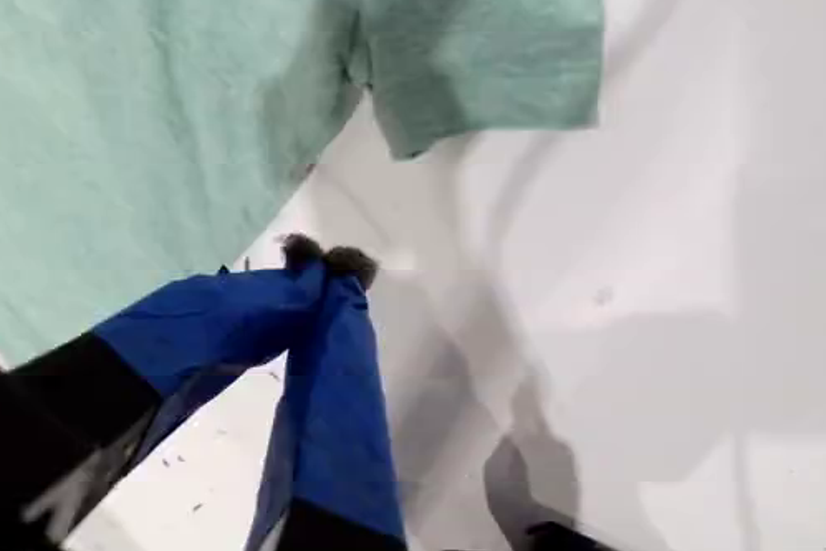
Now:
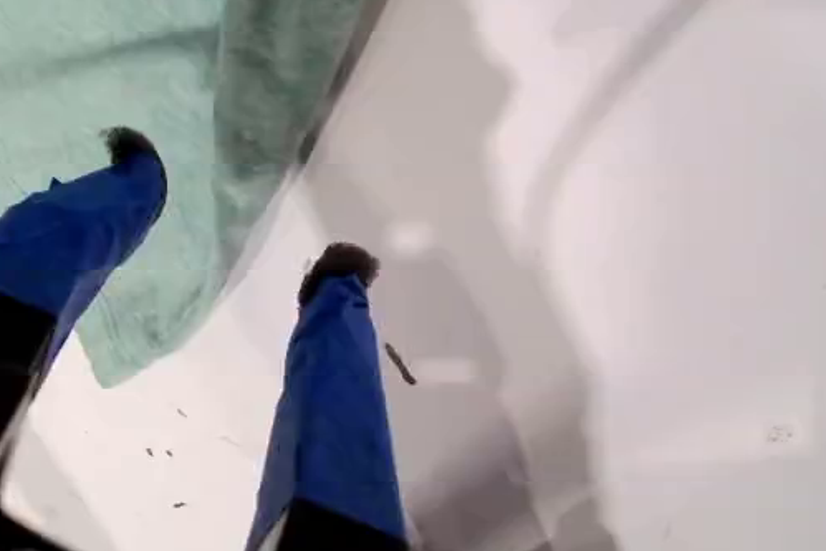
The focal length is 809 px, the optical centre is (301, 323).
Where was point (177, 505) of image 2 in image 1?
[196, 508]
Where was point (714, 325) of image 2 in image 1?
[538, 206]
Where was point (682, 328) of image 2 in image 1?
[517, 215]
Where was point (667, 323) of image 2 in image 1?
[506, 214]
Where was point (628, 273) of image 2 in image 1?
[466, 183]
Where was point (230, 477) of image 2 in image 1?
[228, 465]
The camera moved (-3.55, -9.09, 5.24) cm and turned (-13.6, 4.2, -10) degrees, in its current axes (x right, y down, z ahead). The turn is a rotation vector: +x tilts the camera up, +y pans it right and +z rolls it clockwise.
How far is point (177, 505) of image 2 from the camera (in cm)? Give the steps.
Same point in image 1: (196, 508)
Lens distortion: small
With the camera's turn undone = (196, 508) rotated by (13.6, -4.2, 10) degrees = (124, 289)
Parallax in y = 289 − 505 = -216 px
Pixels from centre = 289 − 323 = -34 px
Depth = (focal length × move down − pixels from centre × move ahead) / parallax = (809 × (-9.09) − (-34) × 5.24) / (-216) = (-7353.81 − (-178.16)) / (-216) = -7175.65 / (-216) = 33.2 cm
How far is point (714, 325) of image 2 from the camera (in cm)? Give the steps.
Same point in image 1: (538, 206)
Lens distortion: small
With the camera's turn undone = (538, 206) rotated by (13.6, -4.2, 10) degrees = (521, 45)
Parallax in y = 45 − 325 = -280 px
Pixels from centre = 45 − 323 = -278 px
Depth = (focal length × move down − pixels from centre × move ahead) / parallax = (809 × (-9.09) − (-278) × 5.24) / (-280) = (-7353.81 − (-1456.72)) / (-280) = -5897.09 / (-280) = 21.1 cm
